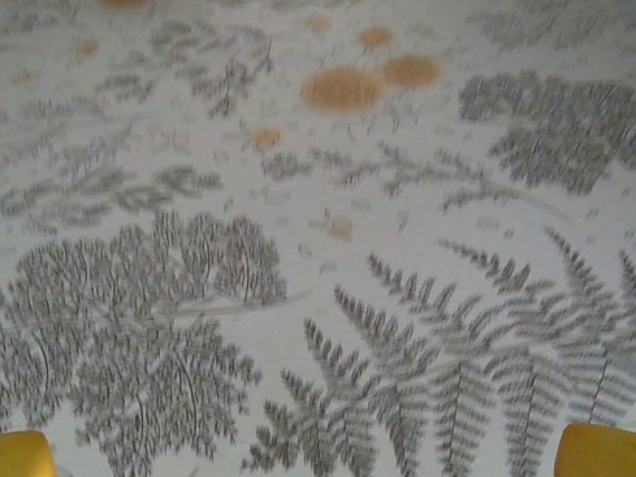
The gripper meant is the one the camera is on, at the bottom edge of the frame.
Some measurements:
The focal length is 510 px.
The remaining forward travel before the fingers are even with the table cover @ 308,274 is 11 centimeters.
